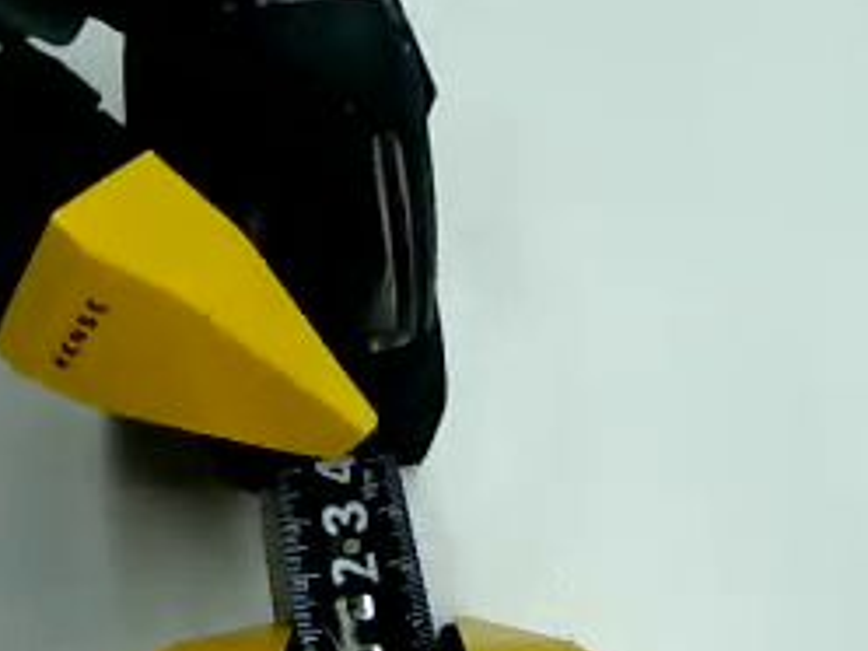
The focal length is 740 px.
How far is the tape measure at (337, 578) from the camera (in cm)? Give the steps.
Actual span: about 2.4 cm
Endpoints: (277, 592), (418, 561)
Span in the image = sqrt((418 - 277)^2 + (592 - 561)^2) = 144 px
Depth = focal length * actual span / span in the image = 740 * 2.4 / 144 = 12.3 cm
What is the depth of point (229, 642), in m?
0.10
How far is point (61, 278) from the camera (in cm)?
7.9
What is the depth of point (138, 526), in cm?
13.9
